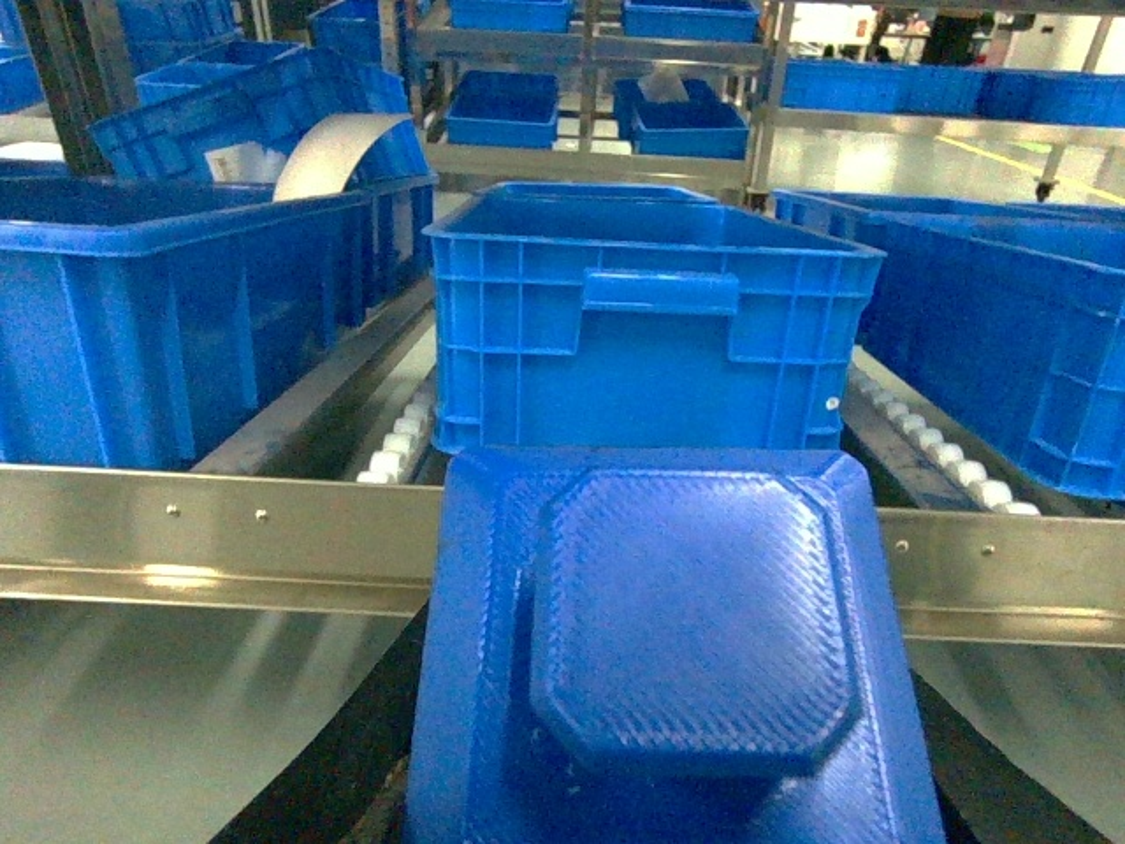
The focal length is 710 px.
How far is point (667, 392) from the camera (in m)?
0.517
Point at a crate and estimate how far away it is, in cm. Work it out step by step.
Position in the image: (610, 317)
Opposite edges: (439, 318), (859, 314)
Size in the image = sqrt((859 - 439)^2 + (318 - 314)^2) = 420 px
Physical size ≈ 29.5 cm
Distance = focal length * physical size / size in the image = 710 * 29.5 / 420 = 49.9 cm
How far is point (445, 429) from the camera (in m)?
0.523
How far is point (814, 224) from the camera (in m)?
1.079
